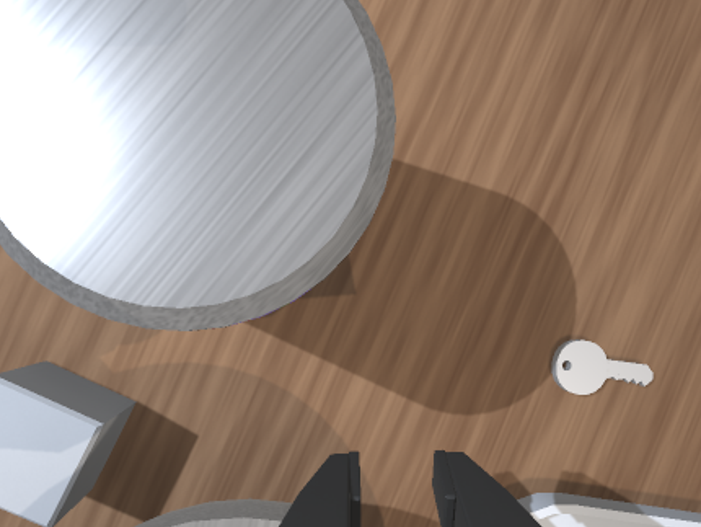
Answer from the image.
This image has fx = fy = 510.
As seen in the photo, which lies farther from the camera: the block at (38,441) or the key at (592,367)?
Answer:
The key
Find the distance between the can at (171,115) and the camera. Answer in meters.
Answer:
Around 0.085 m
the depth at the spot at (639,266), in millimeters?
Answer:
Around 211 mm
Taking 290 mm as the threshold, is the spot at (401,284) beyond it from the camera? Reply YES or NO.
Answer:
NO
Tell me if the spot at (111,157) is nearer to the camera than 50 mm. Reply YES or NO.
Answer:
NO
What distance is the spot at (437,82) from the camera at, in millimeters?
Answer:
Around 206 mm
